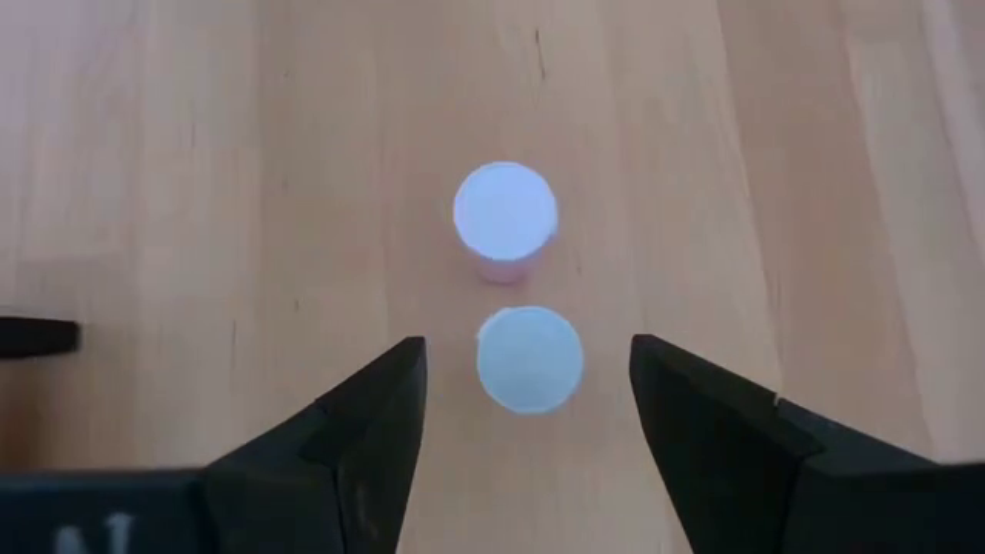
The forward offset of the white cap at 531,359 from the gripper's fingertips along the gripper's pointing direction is 0.4 inches.
